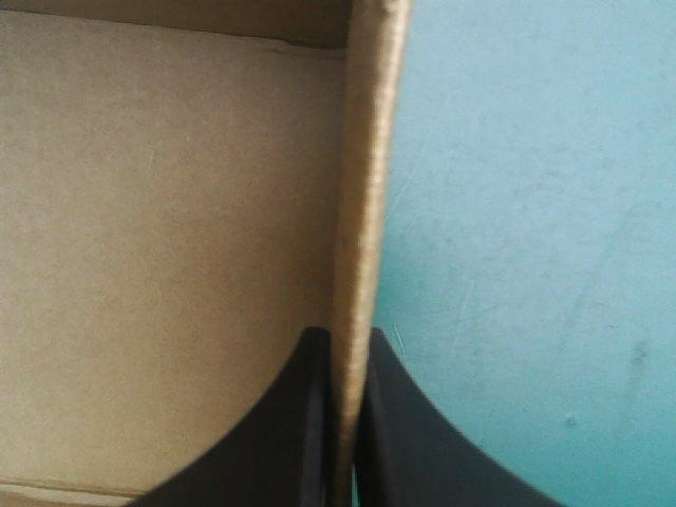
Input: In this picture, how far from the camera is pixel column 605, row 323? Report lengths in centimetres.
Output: 19.9 cm, roughly.
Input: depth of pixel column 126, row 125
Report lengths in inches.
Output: Approximately 6.9 in.
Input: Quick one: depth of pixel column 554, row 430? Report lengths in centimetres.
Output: 20.3 cm or so.
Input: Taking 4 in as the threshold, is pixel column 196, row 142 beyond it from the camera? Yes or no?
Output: yes
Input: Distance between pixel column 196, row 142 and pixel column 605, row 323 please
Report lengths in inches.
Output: Just about 6.4 in.
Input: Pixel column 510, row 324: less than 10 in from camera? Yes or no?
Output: yes
